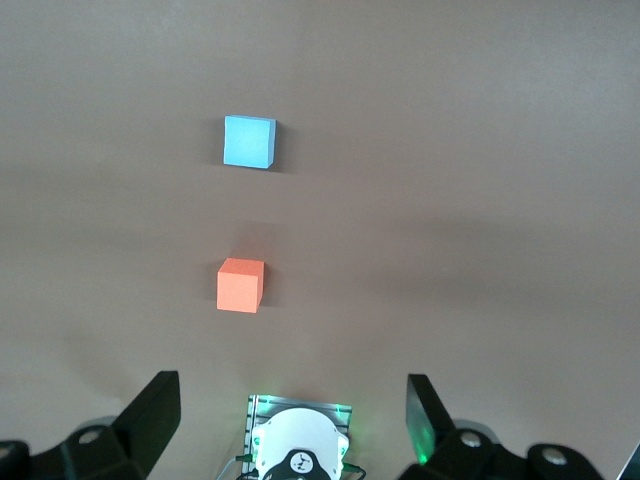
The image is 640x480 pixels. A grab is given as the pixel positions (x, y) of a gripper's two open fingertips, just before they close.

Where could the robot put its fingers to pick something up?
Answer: [[222, 137], [279, 143]]

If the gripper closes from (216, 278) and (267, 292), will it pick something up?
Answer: Yes

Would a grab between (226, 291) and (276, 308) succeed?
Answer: No

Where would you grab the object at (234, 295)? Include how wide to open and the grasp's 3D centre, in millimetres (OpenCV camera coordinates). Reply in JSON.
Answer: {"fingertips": [[216, 281], [267, 287]], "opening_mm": 81, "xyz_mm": [-128, 67, 612]}

